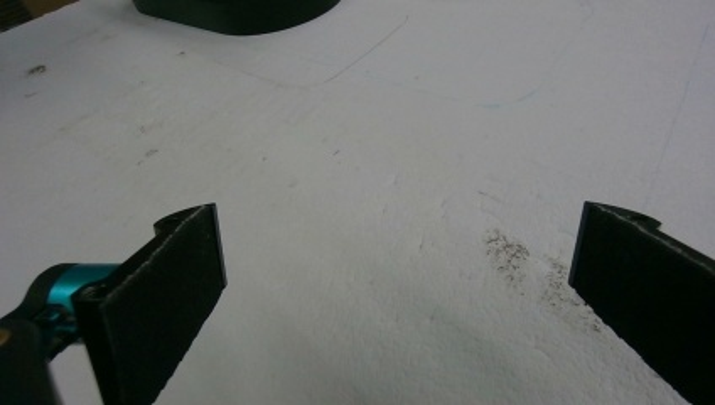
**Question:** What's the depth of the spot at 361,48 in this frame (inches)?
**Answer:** Roughly 11.6 inches.

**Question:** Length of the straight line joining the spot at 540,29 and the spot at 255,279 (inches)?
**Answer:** Roughly 10.6 inches.

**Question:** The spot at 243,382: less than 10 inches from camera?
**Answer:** Yes.

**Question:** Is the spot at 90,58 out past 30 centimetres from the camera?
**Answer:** Yes.

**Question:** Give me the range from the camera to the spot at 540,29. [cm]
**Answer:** Roughly 27.4 centimetres.

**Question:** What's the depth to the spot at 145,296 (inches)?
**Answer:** Roughly 2.5 inches.

